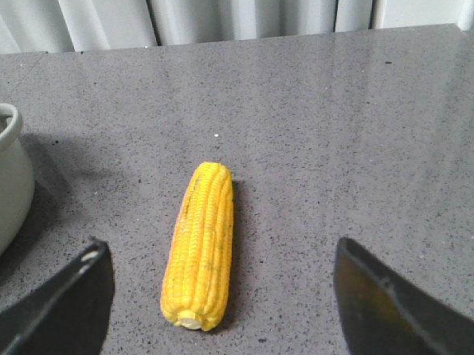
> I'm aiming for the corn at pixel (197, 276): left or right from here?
Left, that's it.
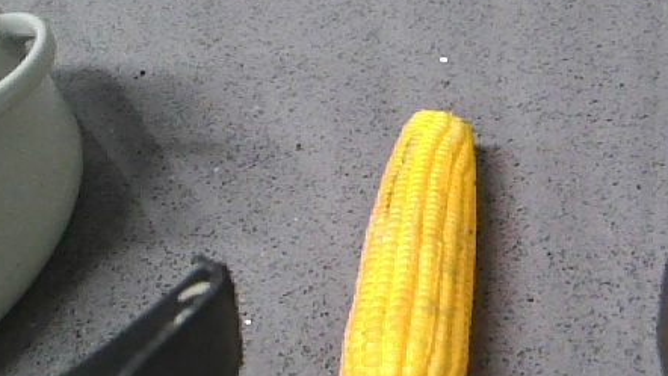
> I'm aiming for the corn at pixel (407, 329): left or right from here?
Left, that's it.
